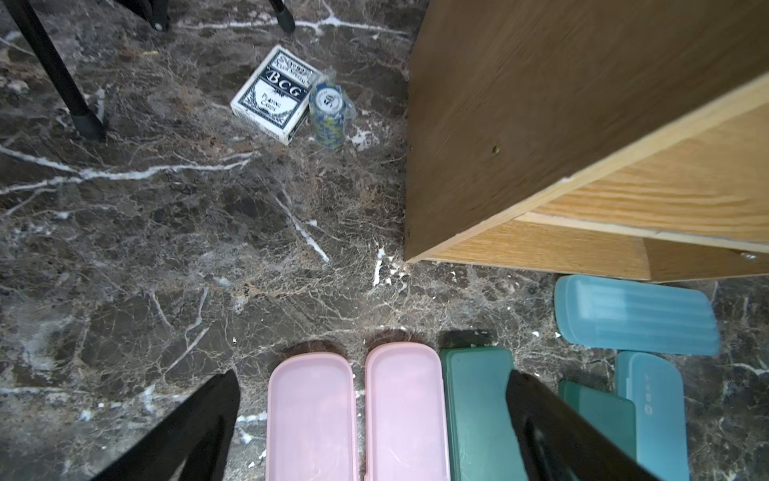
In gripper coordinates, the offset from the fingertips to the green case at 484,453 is 9.6 centimetres to the right, 18.6 centimetres down and 7.0 centimetres forward.
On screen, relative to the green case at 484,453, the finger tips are higher.
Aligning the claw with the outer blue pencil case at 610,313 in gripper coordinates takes 26.5 centimetres to the right and 12.6 centimetres down.
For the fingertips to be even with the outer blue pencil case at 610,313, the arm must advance 17.3 centimetres.
